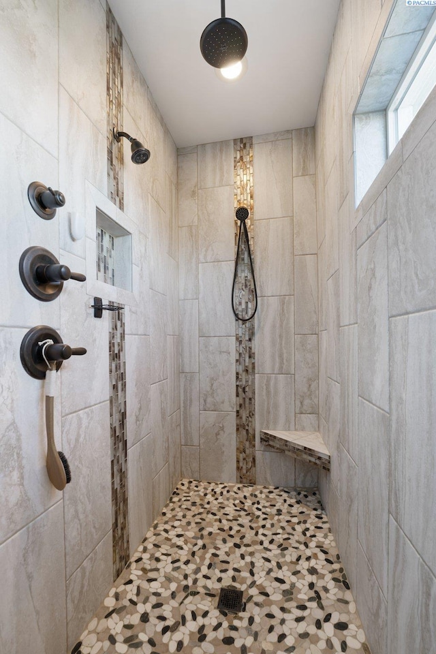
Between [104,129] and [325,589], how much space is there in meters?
2.21

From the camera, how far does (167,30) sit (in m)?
1.48

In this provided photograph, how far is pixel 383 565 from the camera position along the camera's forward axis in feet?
3.01

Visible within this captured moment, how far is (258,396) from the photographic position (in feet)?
7.38

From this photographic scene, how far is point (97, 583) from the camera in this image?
120 cm

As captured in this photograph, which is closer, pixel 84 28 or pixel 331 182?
pixel 84 28

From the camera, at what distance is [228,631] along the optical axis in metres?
1.12

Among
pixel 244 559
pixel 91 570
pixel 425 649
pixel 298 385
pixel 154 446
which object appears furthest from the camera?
pixel 298 385

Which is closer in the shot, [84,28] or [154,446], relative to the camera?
[84,28]

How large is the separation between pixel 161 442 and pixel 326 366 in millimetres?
1151

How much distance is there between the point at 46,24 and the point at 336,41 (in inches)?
51.1

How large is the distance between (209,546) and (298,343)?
136 cm

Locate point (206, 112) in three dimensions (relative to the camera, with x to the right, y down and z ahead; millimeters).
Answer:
(-76, -1452, 2037)

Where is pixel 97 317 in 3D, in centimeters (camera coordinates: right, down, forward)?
(-49, -4, 123)

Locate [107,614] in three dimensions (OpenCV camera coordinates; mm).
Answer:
(-431, 1120, 1174)

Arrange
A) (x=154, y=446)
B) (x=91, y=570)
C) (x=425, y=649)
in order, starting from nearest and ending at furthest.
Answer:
1. (x=425, y=649)
2. (x=91, y=570)
3. (x=154, y=446)

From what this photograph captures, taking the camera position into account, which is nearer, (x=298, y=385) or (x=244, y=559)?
(x=244, y=559)

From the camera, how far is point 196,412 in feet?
7.70

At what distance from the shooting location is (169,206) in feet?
7.20

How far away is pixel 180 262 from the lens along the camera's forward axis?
2404 millimetres

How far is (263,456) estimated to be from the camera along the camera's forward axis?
224 cm

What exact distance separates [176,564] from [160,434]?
68cm

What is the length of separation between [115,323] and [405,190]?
46.7 inches
